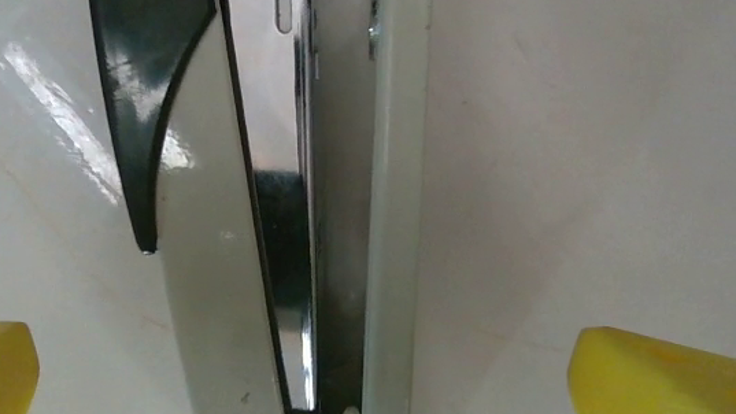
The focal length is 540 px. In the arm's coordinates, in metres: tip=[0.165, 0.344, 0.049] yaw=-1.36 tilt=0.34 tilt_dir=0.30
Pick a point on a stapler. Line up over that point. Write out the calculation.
Stapler: at (204, 17)
Going straight down, the gripper lands at: (303, 325)
Offset right in the image ≈ -0.017 m
Offset up in the image ≈ 0.058 m
Image right, in the arm's axes = (cos(yaw), sin(yaw)) = (cos(-1.36), sin(-1.36)) = (0.209, -0.978)
Image up, in the arm's axes = (-sin(yaw), cos(yaw)) = (0.978, 0.209)
Move = offset right * image right + offset up * image up = -0.017 * (0.209, -0.978) + 0.058 * (0.978, 0.209) = (0.053, 0.029) m
Target = tip + move = (0.165, 0.344) + (0.053, 0.029) = (0.218, 0.373) m
Length of the move = sqrt(0.053^2 + 0.029^2) = 0.060 m
Lined up before the move (within 0.02 m)? 0.060 >= 0.02, so no
